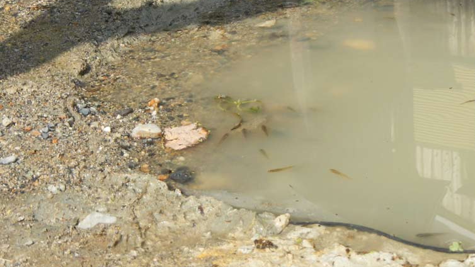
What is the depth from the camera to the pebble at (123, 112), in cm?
367.4
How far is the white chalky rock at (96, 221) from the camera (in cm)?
284.4
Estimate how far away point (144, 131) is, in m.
3.502
